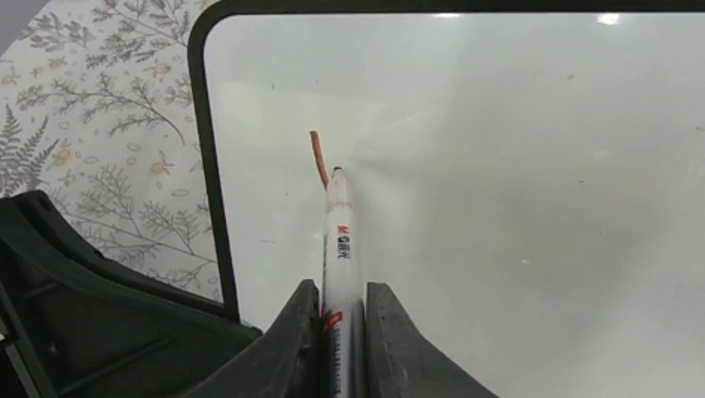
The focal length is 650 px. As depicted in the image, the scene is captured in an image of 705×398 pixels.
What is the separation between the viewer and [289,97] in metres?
0.21

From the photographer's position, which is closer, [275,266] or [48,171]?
[275,266]

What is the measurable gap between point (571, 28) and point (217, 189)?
132 millimetres

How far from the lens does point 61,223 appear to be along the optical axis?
27.5cm

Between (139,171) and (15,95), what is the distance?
14.5 centimetres

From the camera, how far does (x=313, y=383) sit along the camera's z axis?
0.10 meters

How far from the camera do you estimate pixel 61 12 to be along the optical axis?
537mm

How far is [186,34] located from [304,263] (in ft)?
1.03

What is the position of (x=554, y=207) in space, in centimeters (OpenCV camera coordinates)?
(6.3, 0.3, 20.1)

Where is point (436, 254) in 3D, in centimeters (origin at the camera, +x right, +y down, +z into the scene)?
(2.9, 1.9, 22.0)

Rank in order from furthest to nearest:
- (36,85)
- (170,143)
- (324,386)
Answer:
(36,85), (170,143), (324,386)

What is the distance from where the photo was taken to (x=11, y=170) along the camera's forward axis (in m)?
0.46

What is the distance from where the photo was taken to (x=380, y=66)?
198 millimetres

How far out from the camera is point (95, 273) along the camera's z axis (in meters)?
0.26

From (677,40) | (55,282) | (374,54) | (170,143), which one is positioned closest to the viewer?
(677,40)

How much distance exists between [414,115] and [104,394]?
0.16 metres

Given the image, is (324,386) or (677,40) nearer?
(324,386)

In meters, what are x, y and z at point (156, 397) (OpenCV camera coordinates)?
(-0.077, 0.079, 0.251)

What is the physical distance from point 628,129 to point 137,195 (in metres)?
0.33

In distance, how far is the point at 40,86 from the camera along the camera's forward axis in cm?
49.7

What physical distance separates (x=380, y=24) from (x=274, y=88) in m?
0.04

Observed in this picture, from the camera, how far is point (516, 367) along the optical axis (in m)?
0.23

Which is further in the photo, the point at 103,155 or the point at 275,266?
the point at 103,155
